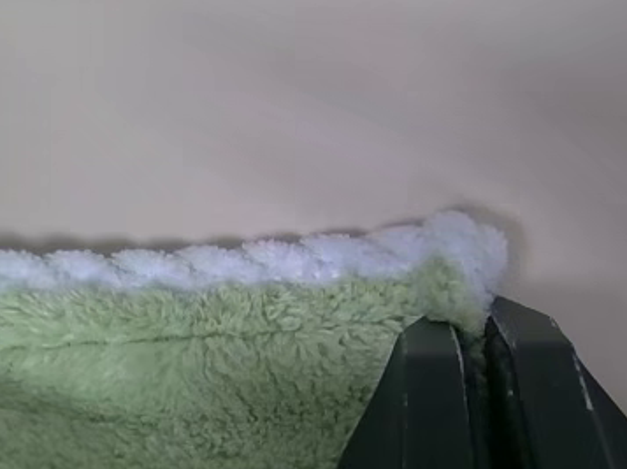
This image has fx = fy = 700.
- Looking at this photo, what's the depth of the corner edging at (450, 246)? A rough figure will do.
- 9 cm.
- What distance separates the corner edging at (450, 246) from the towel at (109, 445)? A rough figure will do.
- 5 cm.
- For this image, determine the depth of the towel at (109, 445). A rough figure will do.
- 9 cm.
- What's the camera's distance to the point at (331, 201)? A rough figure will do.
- 10 cm.
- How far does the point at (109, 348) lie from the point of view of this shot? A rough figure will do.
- 10 cm.
